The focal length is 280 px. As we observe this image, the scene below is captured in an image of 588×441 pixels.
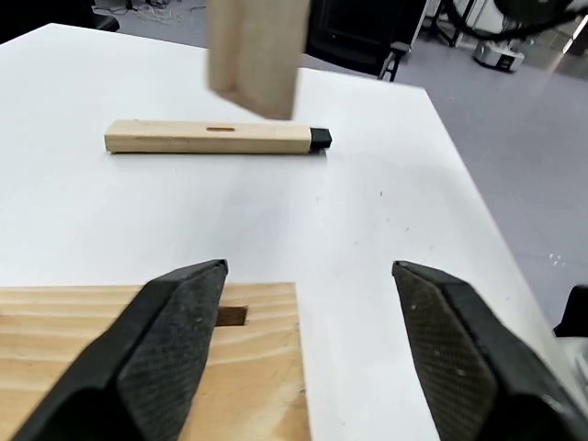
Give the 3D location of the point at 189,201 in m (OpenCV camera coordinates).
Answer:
(-0.107, -0.038, 0.263)

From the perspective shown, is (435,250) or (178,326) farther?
(435,250)

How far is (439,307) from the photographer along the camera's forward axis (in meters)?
0.07

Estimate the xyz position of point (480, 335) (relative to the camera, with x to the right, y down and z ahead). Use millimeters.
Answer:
(36, 19, 56)

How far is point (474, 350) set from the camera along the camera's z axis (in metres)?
0.06

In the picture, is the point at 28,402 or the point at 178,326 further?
the point at 28,402

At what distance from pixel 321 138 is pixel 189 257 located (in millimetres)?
208

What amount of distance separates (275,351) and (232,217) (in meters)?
0.14

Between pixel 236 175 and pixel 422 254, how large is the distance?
0.20m

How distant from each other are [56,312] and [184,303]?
14.8 cm

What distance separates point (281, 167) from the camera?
1.043 ft

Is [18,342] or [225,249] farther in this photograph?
[225,249]

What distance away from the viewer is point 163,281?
0.07 metres

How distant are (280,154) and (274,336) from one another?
0.23m

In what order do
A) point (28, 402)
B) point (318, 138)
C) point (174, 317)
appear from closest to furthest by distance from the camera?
1. point (174, 317)
2. point (28, 402)
3. point (318, 138)

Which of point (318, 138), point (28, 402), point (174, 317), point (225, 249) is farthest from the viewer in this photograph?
point (318, 138)

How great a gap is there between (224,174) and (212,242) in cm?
9.3

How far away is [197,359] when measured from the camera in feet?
0.25

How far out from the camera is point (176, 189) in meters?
0.27

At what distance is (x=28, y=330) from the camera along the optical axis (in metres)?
0.15

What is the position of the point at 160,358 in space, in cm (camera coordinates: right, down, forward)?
(-3.1, 2.5, 6.0)

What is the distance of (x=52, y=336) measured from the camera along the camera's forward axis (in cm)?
15.3

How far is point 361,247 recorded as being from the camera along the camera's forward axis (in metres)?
0.26
